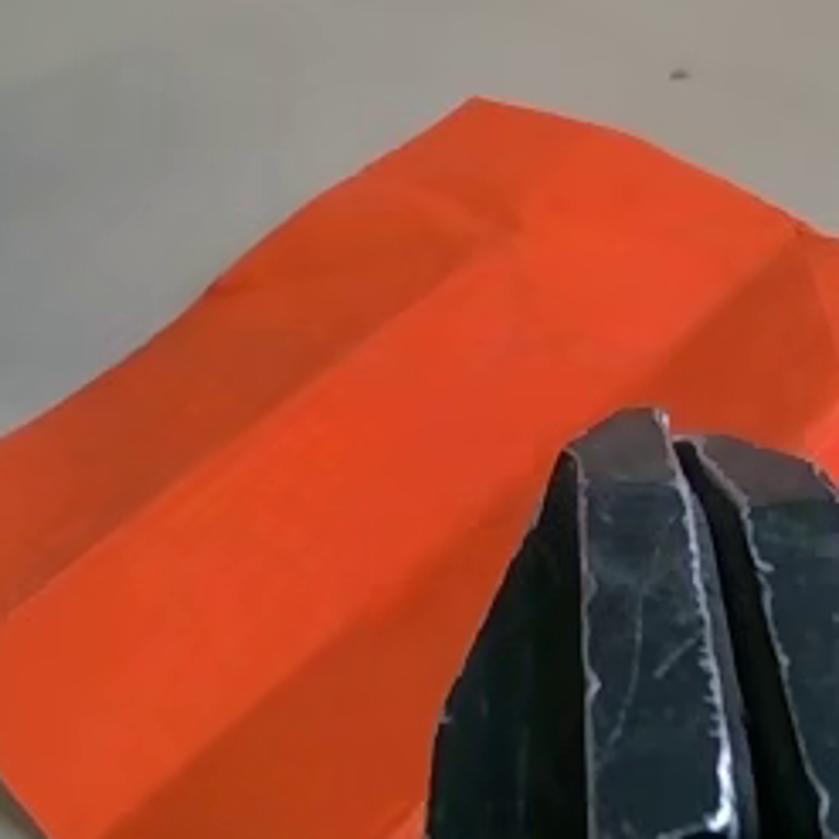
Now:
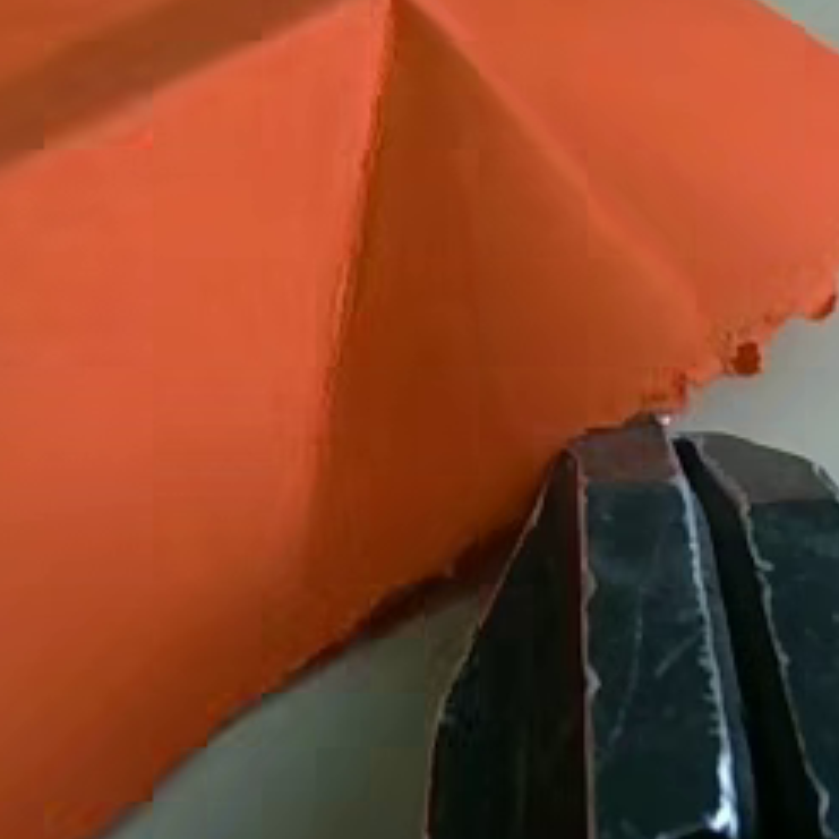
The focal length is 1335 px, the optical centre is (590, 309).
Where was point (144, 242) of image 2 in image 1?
hidden
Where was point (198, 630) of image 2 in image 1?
hidden
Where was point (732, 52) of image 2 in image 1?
out of view
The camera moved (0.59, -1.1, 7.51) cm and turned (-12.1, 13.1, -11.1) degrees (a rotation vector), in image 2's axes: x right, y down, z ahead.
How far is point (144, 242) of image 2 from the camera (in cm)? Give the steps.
In image 1: hidden, so can't triangulate
Depth by eye ~ 10.7 cm
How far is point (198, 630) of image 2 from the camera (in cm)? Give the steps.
In image 1: hidden, so can't triangulate
Depth by eye ~ 9.5 cm
